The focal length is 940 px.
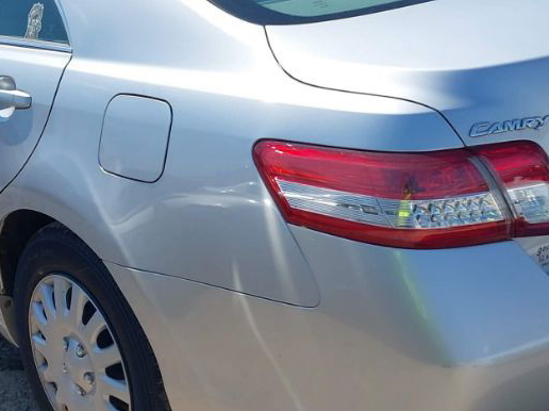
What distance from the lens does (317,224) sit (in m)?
1.76

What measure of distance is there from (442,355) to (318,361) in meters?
0.26

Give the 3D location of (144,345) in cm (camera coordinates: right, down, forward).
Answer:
(-30, 32, 218)

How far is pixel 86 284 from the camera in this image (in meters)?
2.28

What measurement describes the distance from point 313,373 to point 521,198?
1.72 feet

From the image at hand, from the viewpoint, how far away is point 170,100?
2.03 meters

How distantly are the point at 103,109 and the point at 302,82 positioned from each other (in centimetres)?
55

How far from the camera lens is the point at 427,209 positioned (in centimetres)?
171

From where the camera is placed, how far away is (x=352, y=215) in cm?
173

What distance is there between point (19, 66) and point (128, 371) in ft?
2.79

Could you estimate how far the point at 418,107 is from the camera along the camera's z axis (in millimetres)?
1723

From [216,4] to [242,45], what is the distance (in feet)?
0.58

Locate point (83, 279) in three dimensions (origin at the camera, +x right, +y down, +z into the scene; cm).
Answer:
(-46, 18, 228)

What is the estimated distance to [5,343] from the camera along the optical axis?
11.3 ft

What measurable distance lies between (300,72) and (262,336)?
0.53 meters

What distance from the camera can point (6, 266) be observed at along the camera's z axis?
268 centimetres

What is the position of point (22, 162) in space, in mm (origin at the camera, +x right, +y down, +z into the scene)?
(-639, -110, 2373)

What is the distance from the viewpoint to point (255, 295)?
6.10ft
